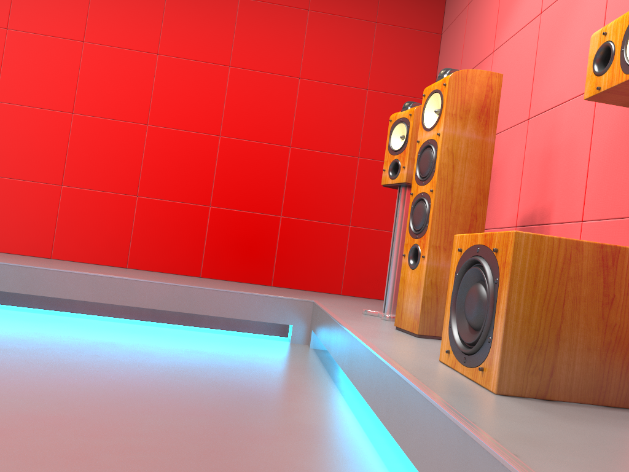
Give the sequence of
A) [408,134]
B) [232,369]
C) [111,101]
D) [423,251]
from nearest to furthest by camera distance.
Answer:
[423,251] < [232,369] < [408,134] < [111,101]

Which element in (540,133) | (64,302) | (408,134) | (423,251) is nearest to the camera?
(423,251)

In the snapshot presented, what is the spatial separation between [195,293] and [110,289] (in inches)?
17.7

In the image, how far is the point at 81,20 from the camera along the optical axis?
3.74 m

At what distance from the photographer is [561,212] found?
2129 mm

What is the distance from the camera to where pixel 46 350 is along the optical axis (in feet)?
6.93

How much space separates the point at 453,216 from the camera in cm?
204

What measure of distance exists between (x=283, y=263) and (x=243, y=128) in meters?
0.99

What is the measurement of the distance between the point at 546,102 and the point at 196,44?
247 cm

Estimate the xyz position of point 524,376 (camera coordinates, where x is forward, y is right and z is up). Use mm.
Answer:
(1188, 457, -306)

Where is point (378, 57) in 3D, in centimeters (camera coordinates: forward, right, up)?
(397, 47, 130)

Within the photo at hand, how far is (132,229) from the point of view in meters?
3.74

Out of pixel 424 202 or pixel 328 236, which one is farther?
pixel 328 236

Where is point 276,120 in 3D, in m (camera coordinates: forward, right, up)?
(3.88, -0.27, 0.82)

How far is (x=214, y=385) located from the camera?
6.33 ft

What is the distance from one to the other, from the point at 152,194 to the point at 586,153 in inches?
108

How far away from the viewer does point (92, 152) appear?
147 inches

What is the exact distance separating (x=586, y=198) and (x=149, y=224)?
2773 millimetres

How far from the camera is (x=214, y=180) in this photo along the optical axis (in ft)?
12.5

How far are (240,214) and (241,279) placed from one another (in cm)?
46

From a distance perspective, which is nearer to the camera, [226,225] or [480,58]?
[480,58]

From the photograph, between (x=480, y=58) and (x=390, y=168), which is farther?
(x=480, y=58)

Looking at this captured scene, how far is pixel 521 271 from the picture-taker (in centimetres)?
119
